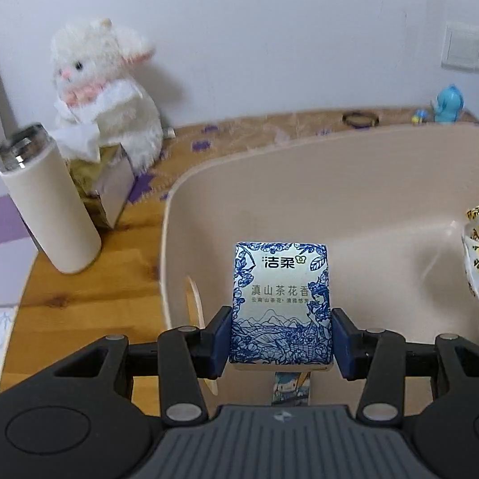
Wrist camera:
In a list sorted by decreasing x-coordinate, would an object exactly at the image centre come after or before the plush toy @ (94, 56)?
before

Does nudging the blue-and-white printed tissue pack toward the left edge of the picture mean closing in on the plush toy sideways?
yes

First claim: the plush toy is not nearer the camera than the blue-and-white printed tissue pack. Second claim: the blue-and-white printed tissue pack is not nearer the camera than the plush toy. Which is accurate, the first claim or the second claim?
the first claim

If the picture loses rows of pixels from its bottom, does the blue-and-white printed tissue pack outlast the plush toy?
no

If you set aside whichever of the blue-and-white printed tissue pack and the plush toy is farther from the camera, is the plush toy what remains?
no

